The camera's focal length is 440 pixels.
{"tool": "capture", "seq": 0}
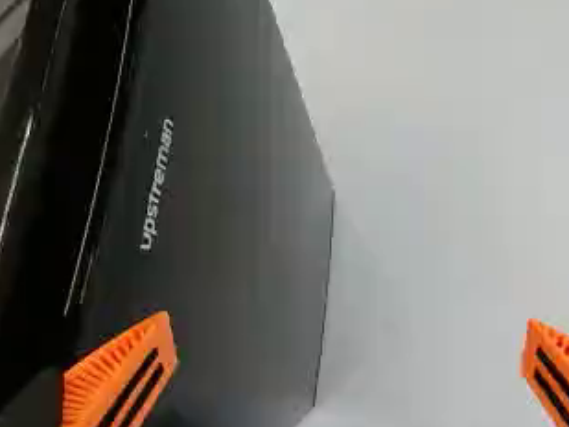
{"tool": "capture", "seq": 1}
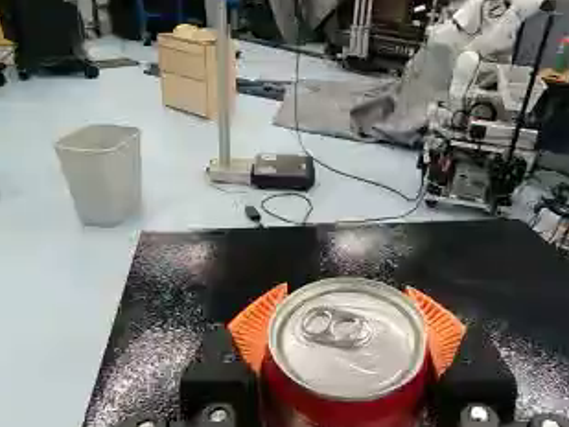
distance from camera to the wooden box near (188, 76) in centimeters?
Its depth is about 354.8 centimetres.
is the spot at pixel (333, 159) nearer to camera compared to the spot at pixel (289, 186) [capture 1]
no
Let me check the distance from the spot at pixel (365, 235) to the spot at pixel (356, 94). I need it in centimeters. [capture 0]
It's about 34.9 centimetres.
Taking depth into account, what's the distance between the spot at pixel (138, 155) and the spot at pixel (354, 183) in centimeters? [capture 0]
Just about 80.4 centimetres.
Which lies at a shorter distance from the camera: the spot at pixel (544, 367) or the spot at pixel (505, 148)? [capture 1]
The spot at pixel (544, 367) is nearer.
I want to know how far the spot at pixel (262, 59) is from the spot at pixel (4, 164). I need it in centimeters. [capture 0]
Around 26.9 centimetres, point to point.
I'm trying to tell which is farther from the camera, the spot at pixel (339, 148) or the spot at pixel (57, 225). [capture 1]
The spot at pixel (339, 148) is farther.
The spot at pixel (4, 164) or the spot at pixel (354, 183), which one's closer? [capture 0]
The spot at pixel (4, 164) is in front.
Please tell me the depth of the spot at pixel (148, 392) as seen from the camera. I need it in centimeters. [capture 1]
The spot at pixel (148, 392) sits about 31.5 centimetres away.
